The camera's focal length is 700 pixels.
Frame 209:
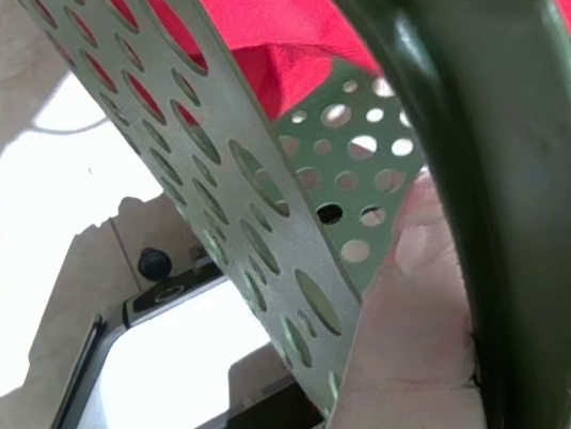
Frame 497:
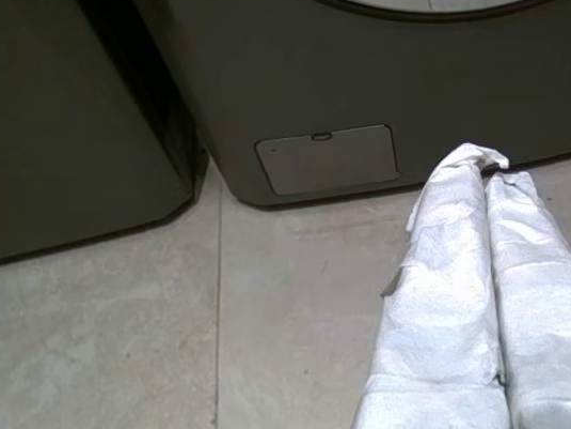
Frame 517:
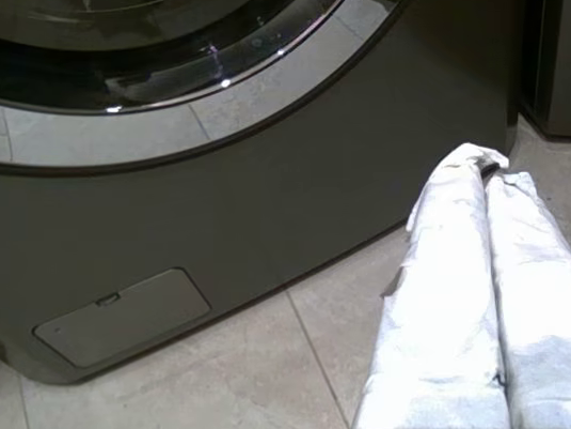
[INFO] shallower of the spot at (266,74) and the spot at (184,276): the spot at (266,74)
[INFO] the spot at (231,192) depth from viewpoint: 71.3 centimetres
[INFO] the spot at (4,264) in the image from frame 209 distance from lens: 74.6 centimetres
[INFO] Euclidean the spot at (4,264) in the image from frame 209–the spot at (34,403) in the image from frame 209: 14.1 centimetres
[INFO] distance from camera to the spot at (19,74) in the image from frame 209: 73.9 centimetres
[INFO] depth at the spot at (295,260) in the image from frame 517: 84.6 centimetres
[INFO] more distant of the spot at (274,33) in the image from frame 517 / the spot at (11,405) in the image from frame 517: the spot at (11,405) in the image from frame 517
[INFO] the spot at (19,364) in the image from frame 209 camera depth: 75.2 centimetres
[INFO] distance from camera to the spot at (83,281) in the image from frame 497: 95.3 centimetres
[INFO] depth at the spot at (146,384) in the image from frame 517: 86.0 centimetres
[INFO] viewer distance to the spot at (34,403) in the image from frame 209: 75.1 centimetres
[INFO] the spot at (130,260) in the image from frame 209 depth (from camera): 77.5 centimetres
